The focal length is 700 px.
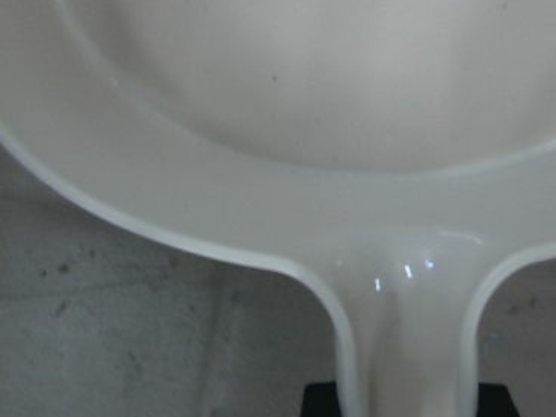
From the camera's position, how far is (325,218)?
17.3cm

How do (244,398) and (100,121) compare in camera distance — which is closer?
(100,121)

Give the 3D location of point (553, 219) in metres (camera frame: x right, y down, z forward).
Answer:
(0.063, 0.003, 0.157)

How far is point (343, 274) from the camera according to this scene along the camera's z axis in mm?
156

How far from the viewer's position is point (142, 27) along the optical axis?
0.677ft

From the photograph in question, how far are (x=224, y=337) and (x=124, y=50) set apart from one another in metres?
0.18

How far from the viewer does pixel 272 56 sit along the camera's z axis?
0.21 m

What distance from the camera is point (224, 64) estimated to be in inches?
8.14

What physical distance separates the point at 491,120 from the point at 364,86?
0.127 ft

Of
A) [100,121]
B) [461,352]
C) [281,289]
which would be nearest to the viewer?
[461,352]

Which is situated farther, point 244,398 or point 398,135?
point 244,398

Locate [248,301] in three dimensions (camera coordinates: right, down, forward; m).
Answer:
(-0.014, 0.045, 0.349)

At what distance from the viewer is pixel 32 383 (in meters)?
0.37

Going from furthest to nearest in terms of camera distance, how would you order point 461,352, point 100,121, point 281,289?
point 281,289
point 100,121
point 461,352

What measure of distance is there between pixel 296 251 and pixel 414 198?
0.145 ft

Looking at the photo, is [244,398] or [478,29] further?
[244,398]

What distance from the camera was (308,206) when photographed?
18.1 cm

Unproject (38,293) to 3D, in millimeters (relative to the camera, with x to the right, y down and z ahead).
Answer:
(-116, 41, 360)

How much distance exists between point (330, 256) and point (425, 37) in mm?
80

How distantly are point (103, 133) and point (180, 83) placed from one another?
0.03 m

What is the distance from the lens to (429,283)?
0.15 meters

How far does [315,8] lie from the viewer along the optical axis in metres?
0.20

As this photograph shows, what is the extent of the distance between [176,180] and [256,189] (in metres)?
0.02
